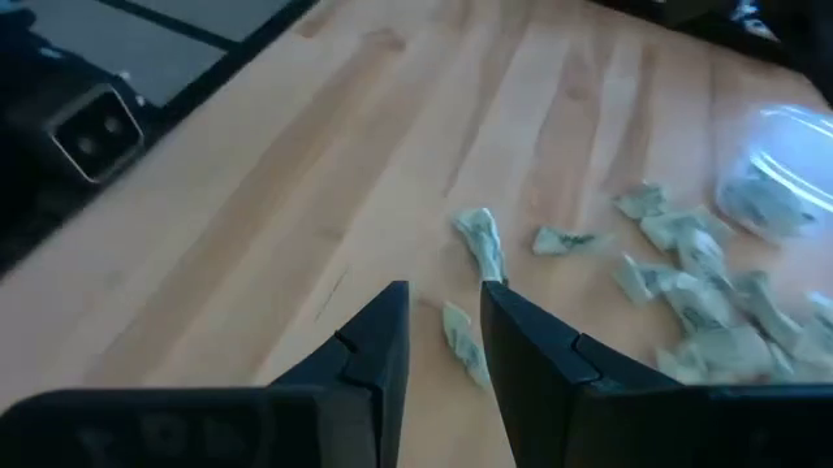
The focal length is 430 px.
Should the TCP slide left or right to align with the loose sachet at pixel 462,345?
right
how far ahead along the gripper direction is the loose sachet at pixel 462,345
3.6 inches
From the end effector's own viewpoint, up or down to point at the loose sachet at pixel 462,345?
down
